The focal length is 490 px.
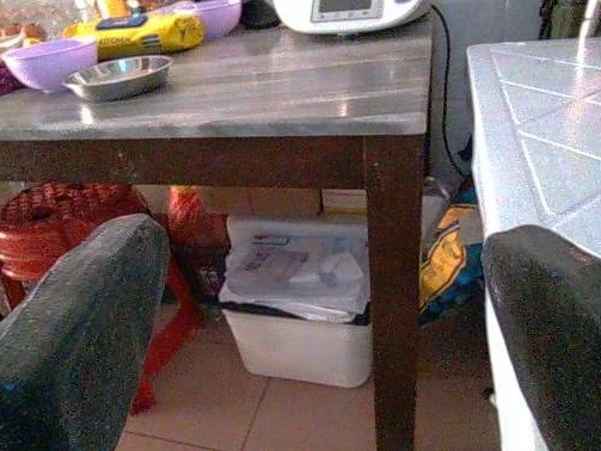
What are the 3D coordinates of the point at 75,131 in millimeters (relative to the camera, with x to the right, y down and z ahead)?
(-271, -113, 574)

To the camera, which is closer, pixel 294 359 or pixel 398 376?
pixel 398 376

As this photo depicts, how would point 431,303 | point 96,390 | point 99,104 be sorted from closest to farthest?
point 96,390 < point 99,104 < point 431,303

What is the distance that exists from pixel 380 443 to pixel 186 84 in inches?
25.38

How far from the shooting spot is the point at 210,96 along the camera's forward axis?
60.9 centimetres

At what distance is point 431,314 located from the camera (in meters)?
1.018

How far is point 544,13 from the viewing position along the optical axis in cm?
90.9

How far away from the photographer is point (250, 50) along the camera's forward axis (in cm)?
83.4

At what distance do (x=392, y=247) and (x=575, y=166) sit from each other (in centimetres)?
25.9

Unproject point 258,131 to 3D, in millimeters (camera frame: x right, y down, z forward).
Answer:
(-44, -99, 509)

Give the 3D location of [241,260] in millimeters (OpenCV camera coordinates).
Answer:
(-132, 79, 1091)

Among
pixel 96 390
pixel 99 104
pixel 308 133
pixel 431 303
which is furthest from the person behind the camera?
pixel 431 303

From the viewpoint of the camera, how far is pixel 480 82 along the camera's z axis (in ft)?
1.793

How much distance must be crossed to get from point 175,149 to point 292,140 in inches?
5.66

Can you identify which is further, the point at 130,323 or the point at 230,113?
the point at 230,113

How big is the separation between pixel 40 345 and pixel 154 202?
1291 mm

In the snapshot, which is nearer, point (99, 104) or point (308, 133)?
point (308, 133)

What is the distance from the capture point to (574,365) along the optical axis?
2.93 inches

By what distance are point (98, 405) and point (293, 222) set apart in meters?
1.062

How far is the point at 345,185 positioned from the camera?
0.549 metres

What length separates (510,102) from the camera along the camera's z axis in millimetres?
476

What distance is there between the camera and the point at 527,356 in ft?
0.291
